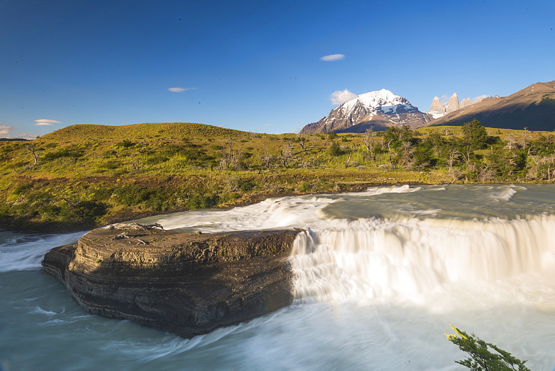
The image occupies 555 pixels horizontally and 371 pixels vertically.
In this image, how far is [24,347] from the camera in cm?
740

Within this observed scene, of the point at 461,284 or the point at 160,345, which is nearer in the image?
the point at 160,345

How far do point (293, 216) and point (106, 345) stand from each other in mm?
10238

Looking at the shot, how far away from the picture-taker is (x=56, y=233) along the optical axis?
691 inches

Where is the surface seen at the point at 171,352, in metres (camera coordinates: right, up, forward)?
(-3.10, -4.90, 7.30)

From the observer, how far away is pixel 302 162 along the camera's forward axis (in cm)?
3700

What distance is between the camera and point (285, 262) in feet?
32.6

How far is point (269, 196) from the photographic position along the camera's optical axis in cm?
2353

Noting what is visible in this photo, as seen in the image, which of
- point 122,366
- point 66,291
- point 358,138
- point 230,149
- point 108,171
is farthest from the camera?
point 358,138

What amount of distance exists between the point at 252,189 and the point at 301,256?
50.9 ft

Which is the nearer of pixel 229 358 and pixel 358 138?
pixel 229 358

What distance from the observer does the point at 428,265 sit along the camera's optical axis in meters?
9.94

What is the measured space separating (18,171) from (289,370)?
1720 inches

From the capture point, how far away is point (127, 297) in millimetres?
8867

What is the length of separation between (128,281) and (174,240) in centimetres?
203

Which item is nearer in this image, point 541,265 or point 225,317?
point 225,317

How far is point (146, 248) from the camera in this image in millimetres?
9578

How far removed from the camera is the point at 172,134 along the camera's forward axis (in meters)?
61.7

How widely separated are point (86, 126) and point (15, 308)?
84346mm

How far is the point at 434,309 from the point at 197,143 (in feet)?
154

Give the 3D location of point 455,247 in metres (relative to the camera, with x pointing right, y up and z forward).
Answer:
(7.20, -2.49, 10.09)

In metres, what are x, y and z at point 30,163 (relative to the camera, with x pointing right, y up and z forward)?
(-36.64, 3.30, 37.12)

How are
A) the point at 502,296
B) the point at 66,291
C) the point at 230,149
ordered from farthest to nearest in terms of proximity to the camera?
the point at 230,149 → the point at 66,291 → the point at 502,296
